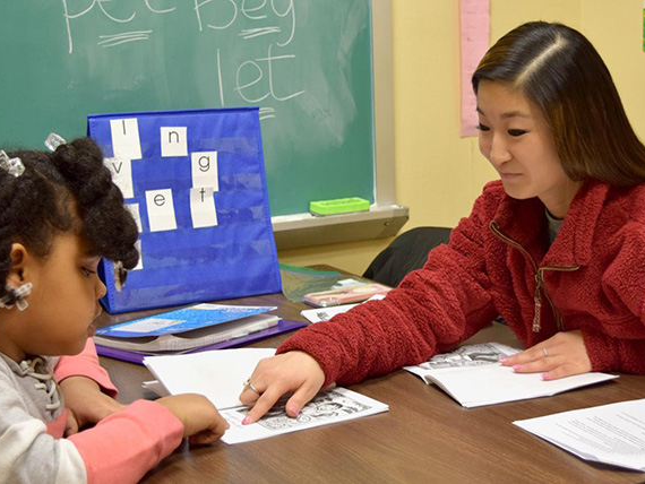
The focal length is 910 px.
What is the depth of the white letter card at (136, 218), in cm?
194.5
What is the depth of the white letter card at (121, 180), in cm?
195.4
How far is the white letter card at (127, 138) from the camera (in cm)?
196.0
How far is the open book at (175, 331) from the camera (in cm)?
165.3
